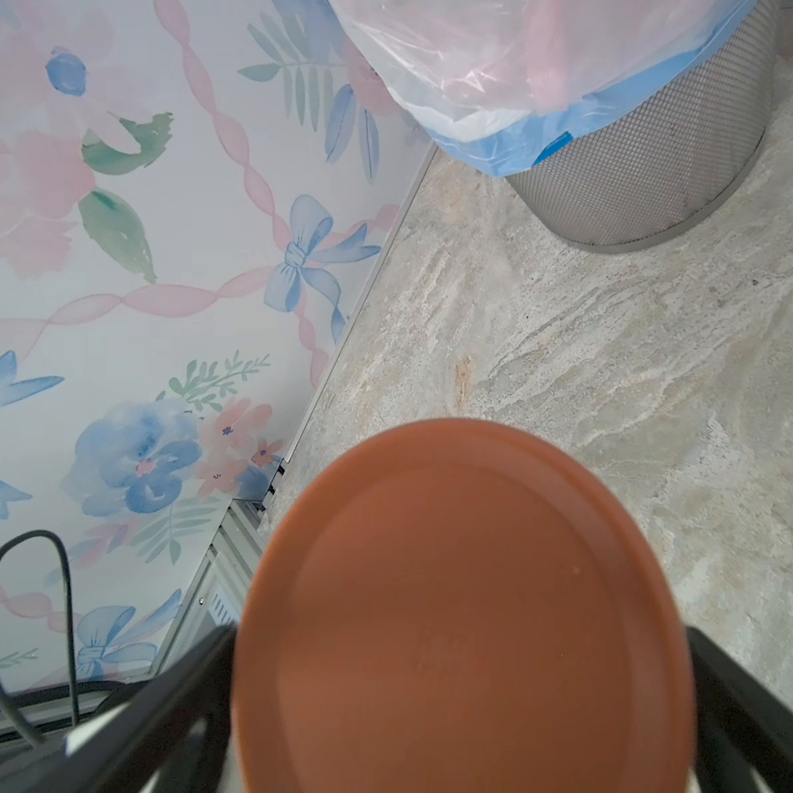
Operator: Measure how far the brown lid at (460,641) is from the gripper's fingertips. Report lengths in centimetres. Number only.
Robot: 2.4
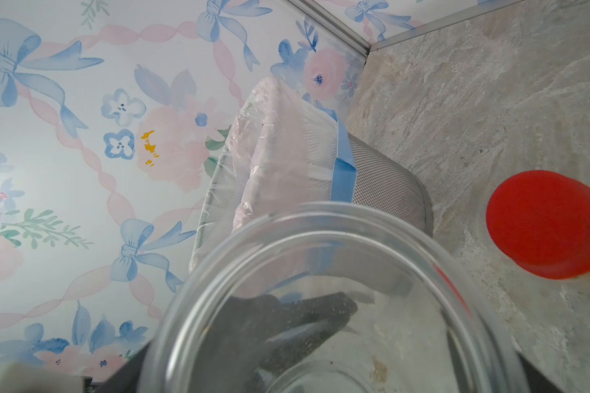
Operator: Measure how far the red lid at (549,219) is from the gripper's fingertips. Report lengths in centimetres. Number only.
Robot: 17.4
